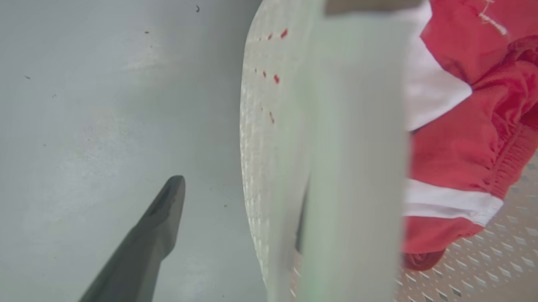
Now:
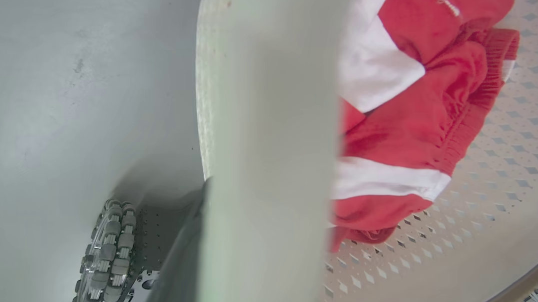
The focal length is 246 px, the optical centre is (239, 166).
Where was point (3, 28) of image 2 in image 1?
[17, 248]
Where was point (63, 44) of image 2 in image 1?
[93, 259]
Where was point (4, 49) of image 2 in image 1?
[21, 269]
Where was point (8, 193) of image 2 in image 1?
out of view
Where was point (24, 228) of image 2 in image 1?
out of view
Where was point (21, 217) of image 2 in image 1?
out of view
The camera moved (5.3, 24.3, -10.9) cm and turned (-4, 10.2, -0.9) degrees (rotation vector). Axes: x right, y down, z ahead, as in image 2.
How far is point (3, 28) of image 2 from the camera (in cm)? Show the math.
In image 1: (17, 248)
Lens distortion: too large to triangulate
Depth by eye ≈ 30.3 cm
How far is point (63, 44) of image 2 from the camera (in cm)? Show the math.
In image 1: (93, 259)
Lens distortion: small
Without the rotation = (93, 259) rotated by (4, -10.2, 0.9) degrees = (29, 248)
Parallax in y = 248 - 44 = 204 px
Pixels from centre = 248 - 166 = 82 px
Depth = (focal length * move down - pixels from centre * move ahead) / parallax = (246 * 24.3 - 82 * (-10.9)) / 204 = (5977.8 - (-893.8)) / 204 = 6871.6 / 204 = 33.7 cm
